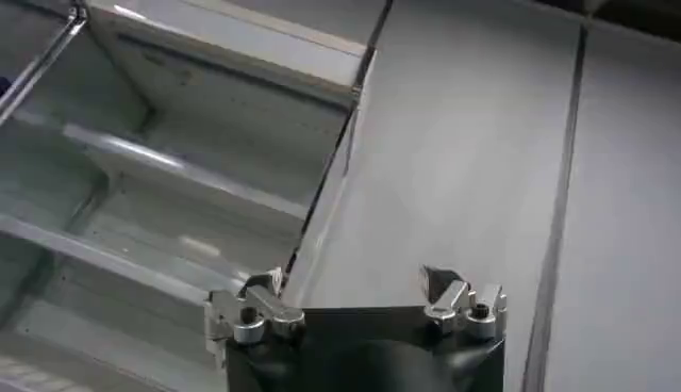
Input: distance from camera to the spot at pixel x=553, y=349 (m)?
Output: 1.57 meters
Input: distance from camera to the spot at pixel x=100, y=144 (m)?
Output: 1.19 meters
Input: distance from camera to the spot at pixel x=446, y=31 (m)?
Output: 2.05 meters
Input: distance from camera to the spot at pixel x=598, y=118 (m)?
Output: 1.92 meters
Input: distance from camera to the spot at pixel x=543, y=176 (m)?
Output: 1.81 meters
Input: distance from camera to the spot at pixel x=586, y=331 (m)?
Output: 1.60 meters
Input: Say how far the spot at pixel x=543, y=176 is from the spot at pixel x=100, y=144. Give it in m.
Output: 1.96 meters
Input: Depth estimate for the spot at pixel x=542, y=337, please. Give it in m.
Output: 1.58 meters
